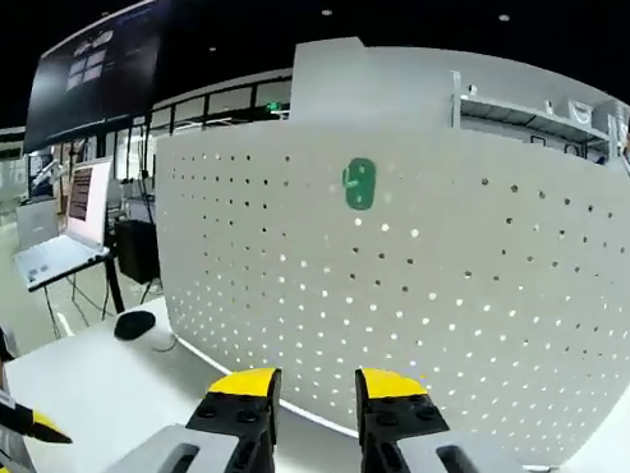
viewer distance to the plate at (x=464, y=312) (centimeters) = 20.2
the plate at (x=464, y=312) ↔ the mounted hook at (x=359, y=183) distance (centimeters) = 14.6
larger camera distance the spot at pixel (x=297, y=155) or the spot at pixel (x=242, y=404) = spot at pixel (x=297, y=155)
depth reading for the spot at pixel (x=441, y=431) (centimeters) = 5.4
camera depth of the mounted hook at (x=359, y=183) (centimeters) = 22.8
extra depth of the spot at pixel (x=152, y=278) over the spot at pixel (x=339, y=402) (centimeters) = 199.9
the spot at pixel (x=92, y=230) depth value (centimeters) = 54.8
